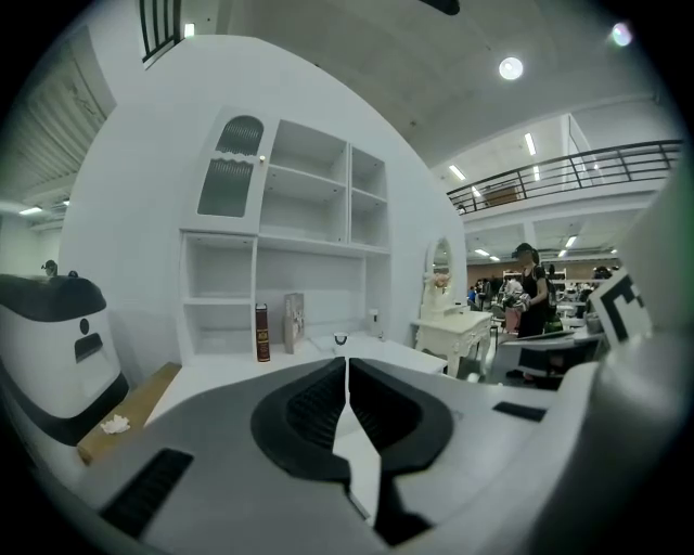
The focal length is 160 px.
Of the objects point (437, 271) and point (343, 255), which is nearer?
point (343, 255)

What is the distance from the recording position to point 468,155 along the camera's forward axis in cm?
371.9

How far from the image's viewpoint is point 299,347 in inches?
30.51

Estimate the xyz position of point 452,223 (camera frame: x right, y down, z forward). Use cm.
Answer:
(145.6, -73.3, 196.6)

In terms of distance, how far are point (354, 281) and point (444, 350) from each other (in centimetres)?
90.7

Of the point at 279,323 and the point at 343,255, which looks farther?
the point at 343,255

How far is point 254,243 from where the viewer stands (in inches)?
22.72

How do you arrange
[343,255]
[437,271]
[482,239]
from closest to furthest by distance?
[343,255] < [437,271] < [482,239]

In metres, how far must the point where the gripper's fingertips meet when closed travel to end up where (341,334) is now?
0.665

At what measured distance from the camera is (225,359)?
542mm

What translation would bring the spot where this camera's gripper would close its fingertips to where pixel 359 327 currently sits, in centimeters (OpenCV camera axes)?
(8.2, 30.2, 100.3)

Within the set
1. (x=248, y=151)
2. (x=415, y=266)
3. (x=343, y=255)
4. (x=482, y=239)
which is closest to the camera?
(x=248, y=151)

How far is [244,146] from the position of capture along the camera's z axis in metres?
0.526

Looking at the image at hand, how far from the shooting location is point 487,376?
148.5 cm

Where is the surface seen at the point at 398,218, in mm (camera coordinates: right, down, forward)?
(446, -505, 1328)

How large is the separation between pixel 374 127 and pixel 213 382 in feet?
6.917

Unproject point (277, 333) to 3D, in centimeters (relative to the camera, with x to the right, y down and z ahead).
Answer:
(-38.1, 31.0, 83.6)

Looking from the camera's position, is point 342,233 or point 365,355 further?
point 342,233

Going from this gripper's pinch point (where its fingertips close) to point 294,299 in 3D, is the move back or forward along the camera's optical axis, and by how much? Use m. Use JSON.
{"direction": "forward", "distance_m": 0.629}

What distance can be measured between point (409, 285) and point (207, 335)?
147.1cm

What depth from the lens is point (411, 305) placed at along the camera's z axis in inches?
56.02

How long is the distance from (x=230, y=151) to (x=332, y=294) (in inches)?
35.80

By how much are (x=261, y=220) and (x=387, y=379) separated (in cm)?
93.7

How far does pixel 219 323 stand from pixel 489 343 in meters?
2.500

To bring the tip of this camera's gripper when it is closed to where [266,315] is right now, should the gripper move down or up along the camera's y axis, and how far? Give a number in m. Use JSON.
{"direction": "down", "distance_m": 0.103}

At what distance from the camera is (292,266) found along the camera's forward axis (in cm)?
89.1

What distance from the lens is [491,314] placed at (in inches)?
59.15
